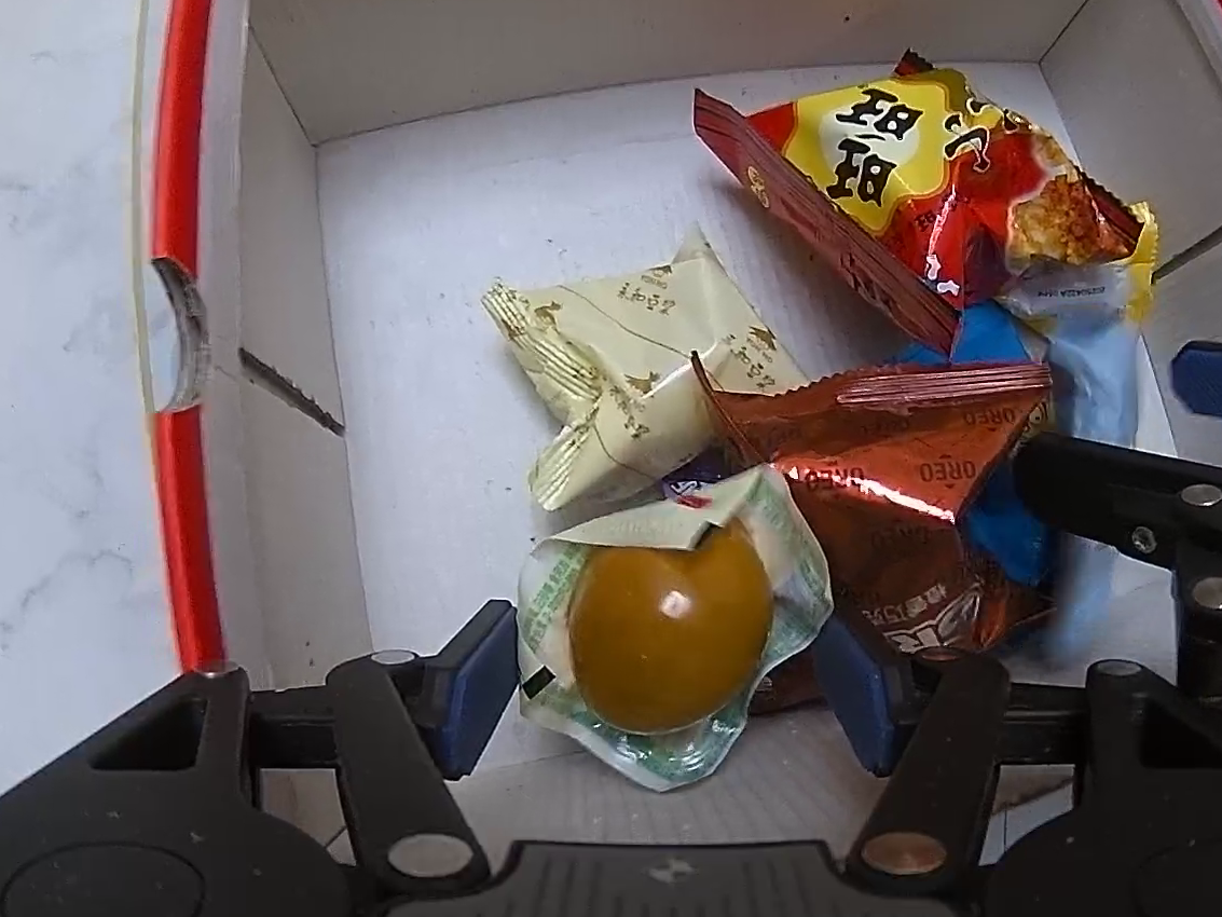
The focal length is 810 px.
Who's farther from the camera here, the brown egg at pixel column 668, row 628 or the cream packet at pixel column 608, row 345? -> The cream packet.
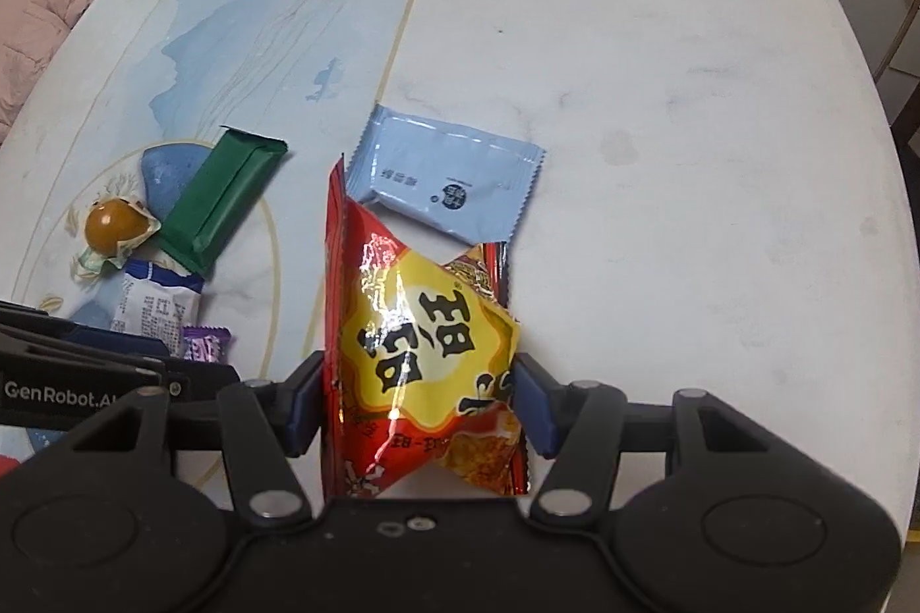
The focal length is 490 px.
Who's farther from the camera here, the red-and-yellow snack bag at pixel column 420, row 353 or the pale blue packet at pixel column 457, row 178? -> The pale blue packet.
